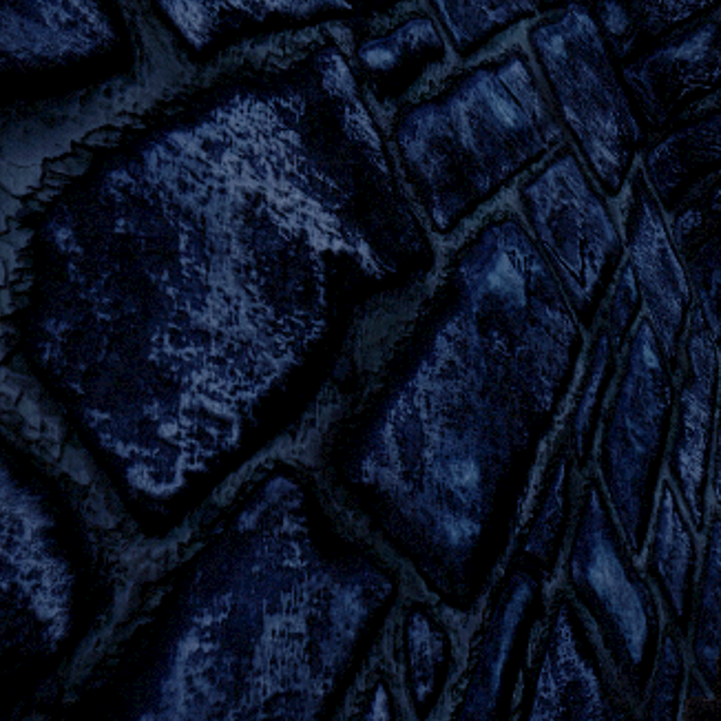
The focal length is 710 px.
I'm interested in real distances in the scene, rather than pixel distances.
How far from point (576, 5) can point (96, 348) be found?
3.26 meters

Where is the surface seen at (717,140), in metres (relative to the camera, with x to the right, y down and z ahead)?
(2.03, -1.26, 3.93)

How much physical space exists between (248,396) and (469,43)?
165 cm

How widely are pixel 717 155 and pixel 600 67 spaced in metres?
1.02

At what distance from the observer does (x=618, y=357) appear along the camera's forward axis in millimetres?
2696

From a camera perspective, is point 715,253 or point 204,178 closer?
point 204,178

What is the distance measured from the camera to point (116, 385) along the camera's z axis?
1.05 metres

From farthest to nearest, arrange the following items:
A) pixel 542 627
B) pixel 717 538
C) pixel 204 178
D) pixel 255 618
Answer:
pixel 717 538
pixel 542 627
pixel 204 178
pixel 255 618

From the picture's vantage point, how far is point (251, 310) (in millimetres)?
1291

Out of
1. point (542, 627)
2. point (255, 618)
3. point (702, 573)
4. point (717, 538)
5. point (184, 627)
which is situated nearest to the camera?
point (184, 627)

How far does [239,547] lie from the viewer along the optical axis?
116 cm

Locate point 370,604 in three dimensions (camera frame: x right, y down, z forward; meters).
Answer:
(0.02, 0.46, 1.37)

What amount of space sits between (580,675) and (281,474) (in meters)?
1.16

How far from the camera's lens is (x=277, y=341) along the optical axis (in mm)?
1327

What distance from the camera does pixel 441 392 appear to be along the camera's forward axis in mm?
1711

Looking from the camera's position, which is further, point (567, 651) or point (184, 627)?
point (567, 651)

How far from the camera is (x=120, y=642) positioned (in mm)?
982

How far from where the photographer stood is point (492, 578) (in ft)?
5.59

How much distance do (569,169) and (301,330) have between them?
5.97 feet

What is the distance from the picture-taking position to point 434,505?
159 cm

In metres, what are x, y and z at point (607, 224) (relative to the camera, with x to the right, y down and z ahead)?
(1.05, -0.58, 2.96)

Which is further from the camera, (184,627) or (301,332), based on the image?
(301,332)

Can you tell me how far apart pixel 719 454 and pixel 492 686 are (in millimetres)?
2373
